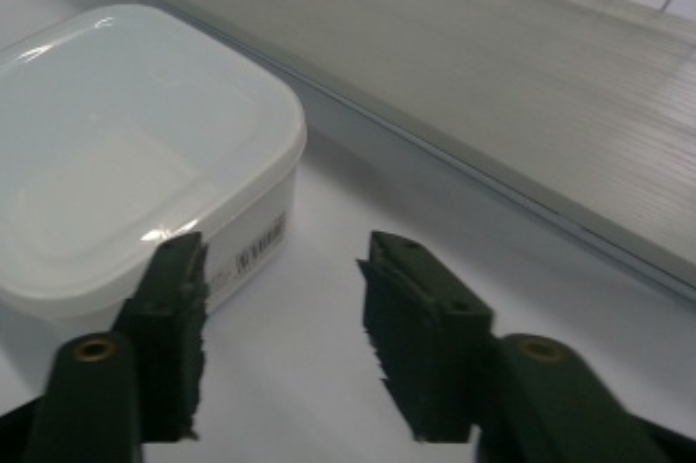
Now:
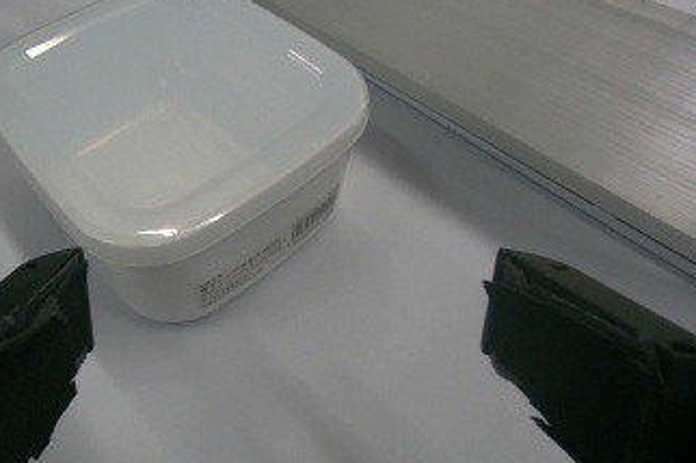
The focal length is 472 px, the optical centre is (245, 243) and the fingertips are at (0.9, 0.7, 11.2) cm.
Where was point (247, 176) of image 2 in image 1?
[194, 198]
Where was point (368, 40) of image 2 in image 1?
[325, 53]
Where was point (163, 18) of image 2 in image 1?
[97, 49]
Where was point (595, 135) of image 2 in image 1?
[558, 141]
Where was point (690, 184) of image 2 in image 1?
[657, 189]
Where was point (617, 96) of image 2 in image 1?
[579, 98]
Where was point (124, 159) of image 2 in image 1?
[59, 201]
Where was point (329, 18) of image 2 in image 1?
[286, 32]
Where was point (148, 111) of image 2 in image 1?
[84, 147]
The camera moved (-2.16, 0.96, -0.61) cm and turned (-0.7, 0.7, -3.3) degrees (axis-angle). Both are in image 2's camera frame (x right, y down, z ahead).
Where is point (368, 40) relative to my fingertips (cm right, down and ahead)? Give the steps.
Match in image 1: (325, 53)
Lens distortion: small
With the camera's turn undone = (325, 53) rotated by (0.7, -0.7, 3.3) degrees = (330, 51)
Disparity in x = 330 - 368 = -38 px
Pixels from centre = 330 - 245 = 85 px
Depth = (focal length * move right - pixels from centre * move ahead) / disparity = (472 * (-2.16) - 85 * (-0.61)) / (-38) = (-1019.52 - (-51.85)) / (-38) = -967.67 / (-38) = 25.5 cm
Right of the camera = (x - centre x) * depth / focal length = (368 - 245) * 25.5 / 472 = 6.6 cm
Down from the camera = (y - centre y) * depth / focal length = (40 - 243) * 25.5 / 472 = -11.0 cm
From the fingertips = (right, down, depth) - fingertips = (6.6, -11.0, 25.5) - (0.9, 0.7, 11.2) = (5.7, -11.7, 14.3) cm
Would closing now pinch that exact spot? no
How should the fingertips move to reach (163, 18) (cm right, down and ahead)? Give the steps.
Match in image 1: (97, 49)
Lens distortion: small
With the camera's turn undone = (97, 49) rotated by (0.7, -0.7, 3.3) degrees = (102, 33)
Disparity in x = 102 - 163 = -61 px
Pixels from centre = 102 - 245 = -143 px
Depth = (focal length * move right - pixels from centre * move ahead) / disparity = (472 * (-2.16) - (-143) * (-0.61)) / (-61) = (-1019.52 - 87.23) / (-61) = -1106.75 / (-61) = 18.1 cm
Right of the camera = (x - centre x) * depth / focal length = (163 - 245) * 18.1 / 472 = -3.1 cm
Down from the camera = (y - centre y) * depth / focal length = (18 - 243) * 18.1 / 472 = -8.6 cm
From the fingertips = (right, down, depth) - fingertips = (-3.1, -8.6, 18.1) - (0.9, 0.7, 11.2) = (-4.0, -9.3, 6.9) cm
Would closing now pinch that exact spot? no
